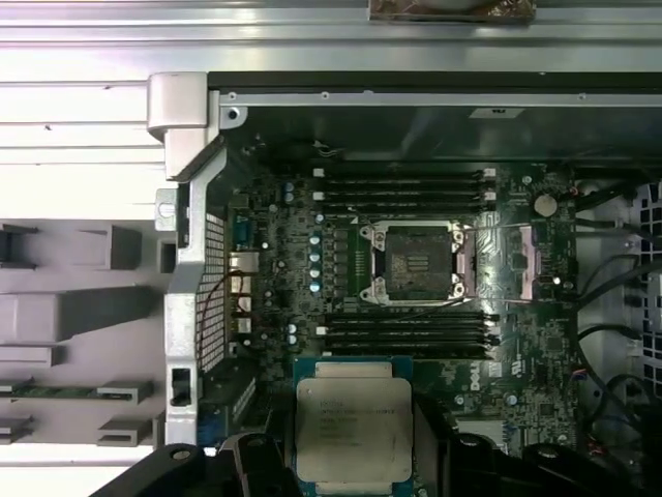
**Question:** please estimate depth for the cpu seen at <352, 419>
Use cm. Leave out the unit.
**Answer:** 15.2

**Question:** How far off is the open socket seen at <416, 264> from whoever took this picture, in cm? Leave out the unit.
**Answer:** 36.4

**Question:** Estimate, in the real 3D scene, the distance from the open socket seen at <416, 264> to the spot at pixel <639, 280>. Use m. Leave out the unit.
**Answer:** 0.208

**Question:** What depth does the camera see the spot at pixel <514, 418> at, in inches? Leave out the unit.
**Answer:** 14.2

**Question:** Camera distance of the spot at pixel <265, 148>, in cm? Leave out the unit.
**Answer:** 32.2

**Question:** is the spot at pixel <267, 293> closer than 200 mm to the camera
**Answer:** Nope.

